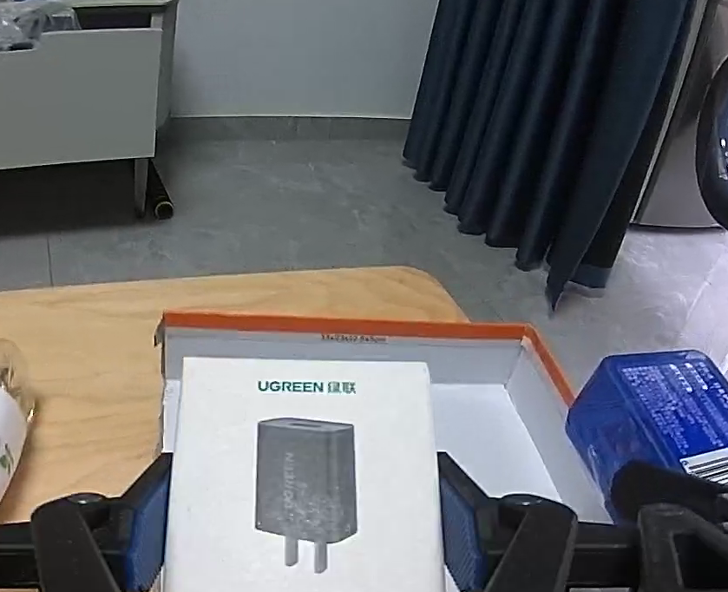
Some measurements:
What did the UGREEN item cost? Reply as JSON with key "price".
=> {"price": "can't tell from the photo"}
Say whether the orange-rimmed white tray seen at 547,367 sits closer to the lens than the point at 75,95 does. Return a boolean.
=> true
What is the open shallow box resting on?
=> The wooden table
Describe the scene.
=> A gripper is at a white UGREEN box with a picture of a charger, above an open, orange-rimmed white box on a wooden table. A blue package is on the right and part of another item shows at the left edge. Behind the table are a grey floor and a dark blue curtain.
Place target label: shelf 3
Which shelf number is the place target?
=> Shelf 3
